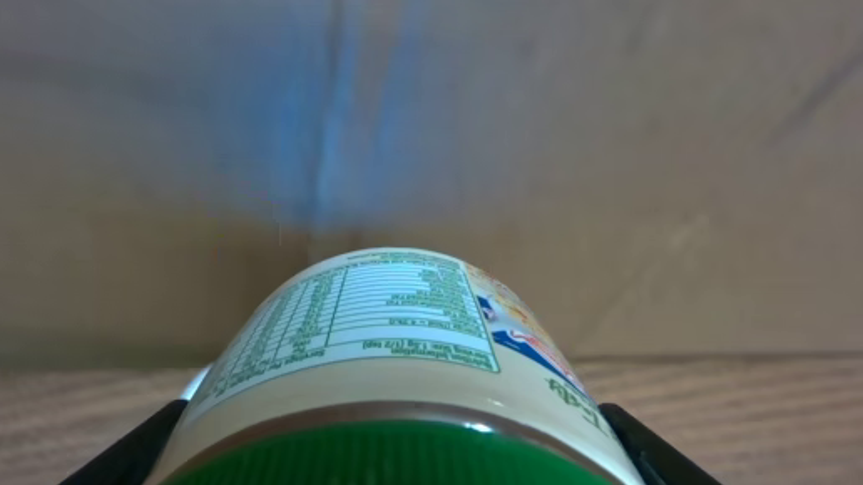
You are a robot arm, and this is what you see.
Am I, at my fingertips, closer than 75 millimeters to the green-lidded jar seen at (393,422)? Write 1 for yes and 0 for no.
1

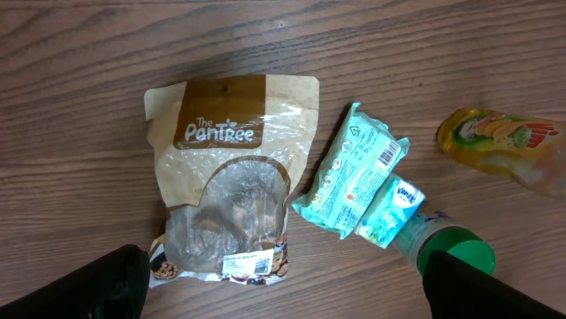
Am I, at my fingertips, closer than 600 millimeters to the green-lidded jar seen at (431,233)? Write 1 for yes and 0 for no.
1

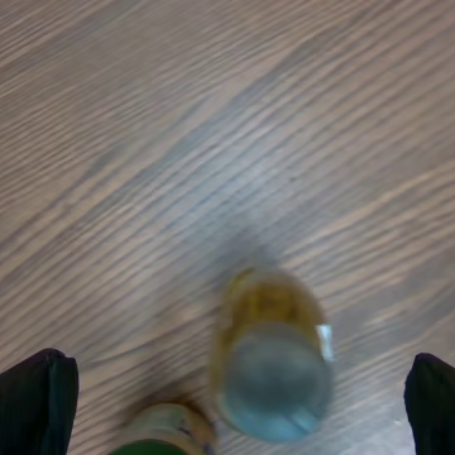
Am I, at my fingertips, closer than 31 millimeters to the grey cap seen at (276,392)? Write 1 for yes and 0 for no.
1

